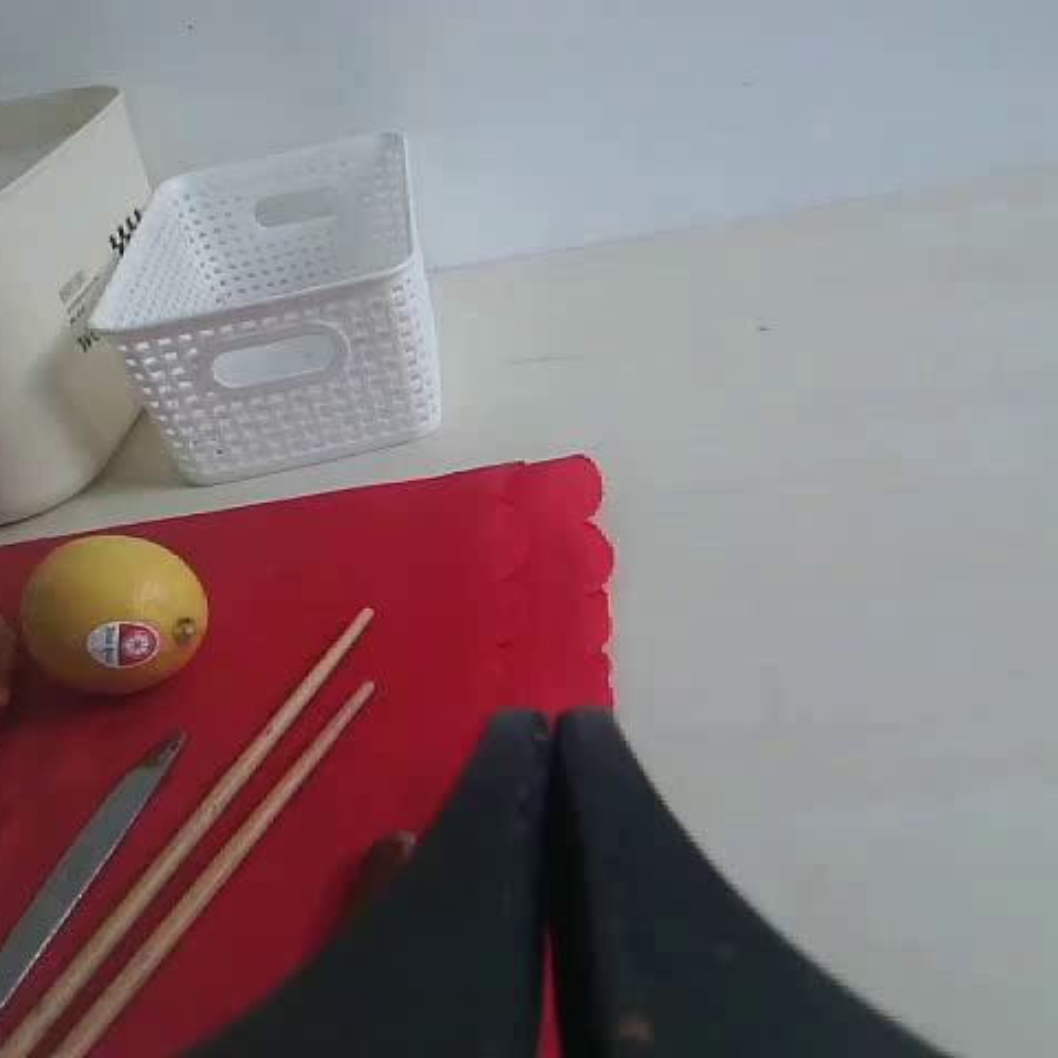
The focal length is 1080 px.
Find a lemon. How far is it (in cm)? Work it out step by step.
Pixel: (115, 616)
Endpoints: (115, 534), (115, 693)
Span in the image = 693 - 534 = 159 px
Physical span ≈ 5.7 cm
Distance = focal length * physical span / span in the image = 1080 * 5.7 / 159 = 38.7 cm
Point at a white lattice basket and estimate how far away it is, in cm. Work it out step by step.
Pixel: (287, 309)
Endpoints: (115, 347), (428, 281)
Span in the image = sqrt((428 - 115)^2 + (347 - 281)^2) = 320 px
Physical span ≈ 13.8 cm
Distance = focal length * physical span / span in the image = 1080 * 13.8 / 320 = 46.6 cm
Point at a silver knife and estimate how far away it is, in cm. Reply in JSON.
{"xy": [54, 895], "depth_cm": 33.3}
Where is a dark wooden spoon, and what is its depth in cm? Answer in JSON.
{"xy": [378, 856], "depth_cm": 32.2}
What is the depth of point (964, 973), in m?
0.27
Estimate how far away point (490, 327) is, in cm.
60.6
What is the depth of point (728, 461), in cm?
46.4
